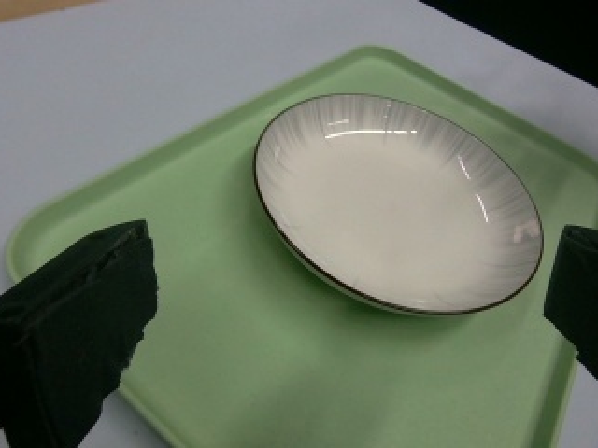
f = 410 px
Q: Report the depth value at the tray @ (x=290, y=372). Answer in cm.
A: 19.2
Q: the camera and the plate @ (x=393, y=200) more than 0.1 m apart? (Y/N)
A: Y.
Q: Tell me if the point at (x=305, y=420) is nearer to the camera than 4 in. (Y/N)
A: N.
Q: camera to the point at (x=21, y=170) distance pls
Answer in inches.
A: 9.5
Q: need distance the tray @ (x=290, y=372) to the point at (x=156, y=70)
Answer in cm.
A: 26.5
